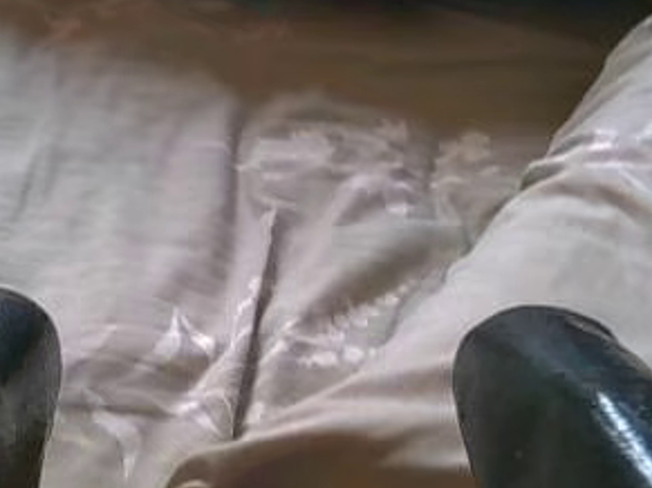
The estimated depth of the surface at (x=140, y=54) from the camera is sixty-six centimetres.
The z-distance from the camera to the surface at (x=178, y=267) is fifty-one centimetres.
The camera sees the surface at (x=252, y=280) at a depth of fifty-one centimetres.
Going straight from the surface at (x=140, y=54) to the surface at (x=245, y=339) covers twenty-eight centimetres.
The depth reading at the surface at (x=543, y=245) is forty-four centimetres.
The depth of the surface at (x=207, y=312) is forty-nine centimetres.
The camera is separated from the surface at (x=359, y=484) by thirty-three centimetres.
